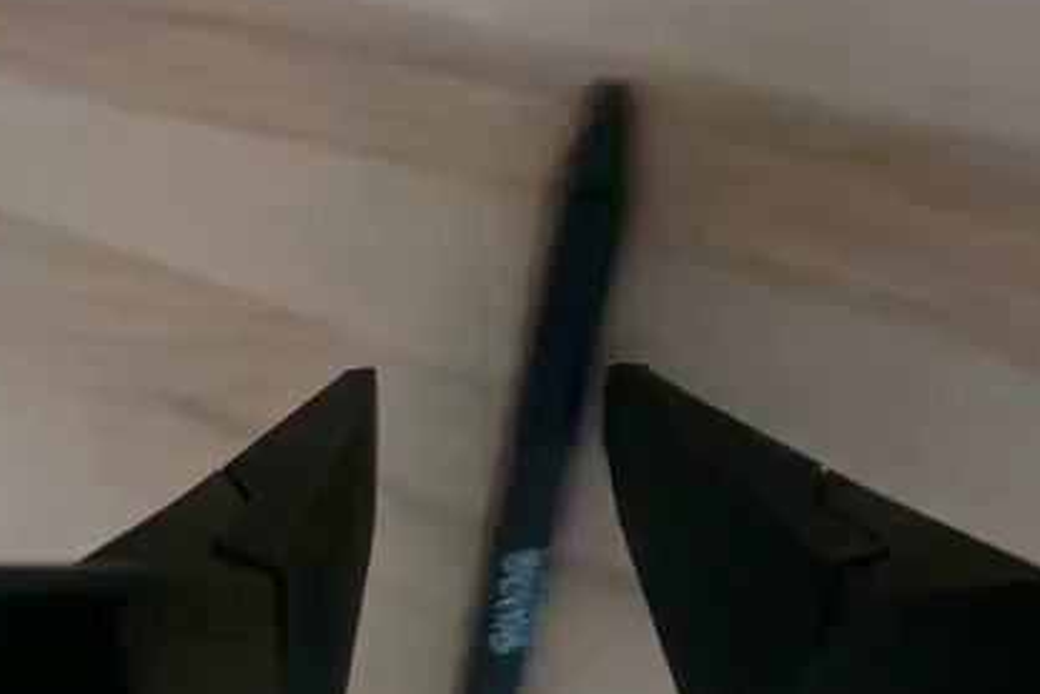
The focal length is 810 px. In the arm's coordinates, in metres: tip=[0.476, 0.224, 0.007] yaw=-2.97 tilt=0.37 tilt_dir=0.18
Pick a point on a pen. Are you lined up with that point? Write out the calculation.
Pen: pixel (547, 482)
Where the gripper would land: (509, 363)
Gap right in the image: about 0.007 m
Gap up in the image: about -0.017 m
Image right, in the arm's axes = (cos(yaw), sin(yaw)) = (cos(-2.97), sin(-2.97)) = (-0.985, -0.171)
Image up, in the arm's axes = (-sin(yaw), cos(yaw)) = (0.171, -0.985)
Move = gap right * image right + gap up * image up = 0.007 * (-0.985, -0.171) + (-0.017) * (0.171, -0.985) = (-0.010, 0.016) m
New position = tip + move = (0.476, 0.224) + (-0.010, 0.016) = (0.466, 0.240) m
Distance to move = sqrt((-0.010)^2 + 0.016^2) = 0.019 m
Lined up (within 0.02 m)? 0.019 < 0.02, so yes
